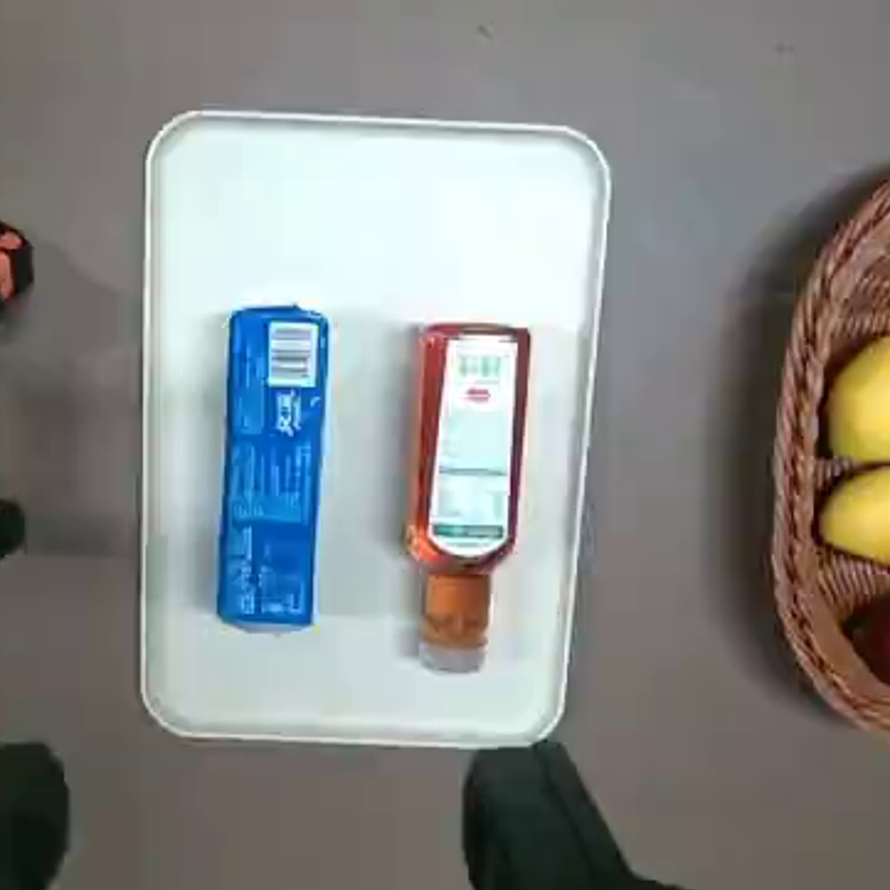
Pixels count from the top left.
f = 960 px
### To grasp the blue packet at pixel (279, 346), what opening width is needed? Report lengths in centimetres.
5.1 centimetres

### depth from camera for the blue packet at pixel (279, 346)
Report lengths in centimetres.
51.1 centimetres

